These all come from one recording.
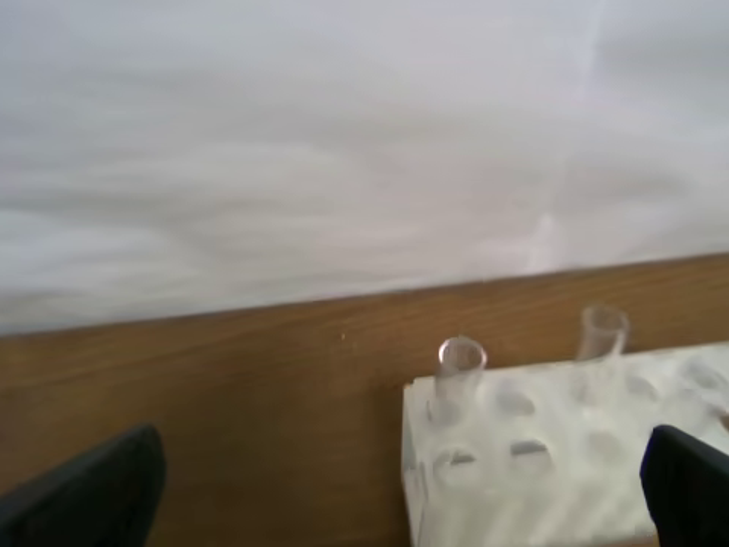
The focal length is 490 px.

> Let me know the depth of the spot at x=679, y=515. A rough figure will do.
About 79 millimetres.
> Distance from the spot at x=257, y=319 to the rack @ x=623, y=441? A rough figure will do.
About 254 millimetres.
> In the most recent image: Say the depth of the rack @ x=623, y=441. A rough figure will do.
About 189 millimetres.
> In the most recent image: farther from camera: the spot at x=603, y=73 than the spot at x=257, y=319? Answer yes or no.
No.
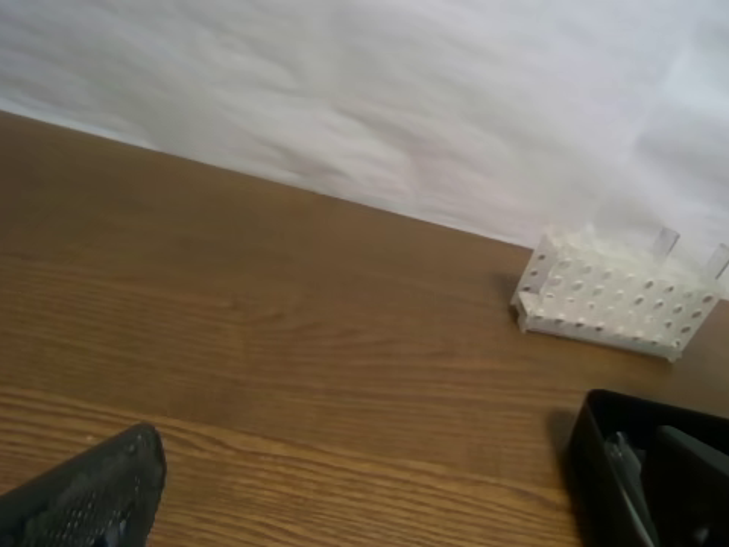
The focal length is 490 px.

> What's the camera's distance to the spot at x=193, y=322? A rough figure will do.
About 378 millimetres.
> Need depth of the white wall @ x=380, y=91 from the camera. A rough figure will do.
About 568 millimetres.
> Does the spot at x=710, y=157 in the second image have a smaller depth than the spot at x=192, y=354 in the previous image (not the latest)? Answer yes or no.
No.
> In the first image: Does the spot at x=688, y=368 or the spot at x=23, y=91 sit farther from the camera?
The spot at x=23, y=91.
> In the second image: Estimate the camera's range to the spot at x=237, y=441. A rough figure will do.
About 298 millimetres.
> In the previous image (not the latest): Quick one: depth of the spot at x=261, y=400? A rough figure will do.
About 316 millimetres.
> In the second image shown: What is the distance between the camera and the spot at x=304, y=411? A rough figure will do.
About 329 millimetres.
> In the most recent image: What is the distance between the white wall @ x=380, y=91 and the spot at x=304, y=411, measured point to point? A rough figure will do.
About 388 millimetres.
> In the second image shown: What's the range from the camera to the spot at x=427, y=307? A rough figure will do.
About 470 millimetres.
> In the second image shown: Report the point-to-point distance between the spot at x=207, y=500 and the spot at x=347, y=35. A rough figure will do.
About 474 millimetres.
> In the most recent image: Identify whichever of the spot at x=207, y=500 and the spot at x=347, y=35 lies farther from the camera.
The spot at x=347, y=35.
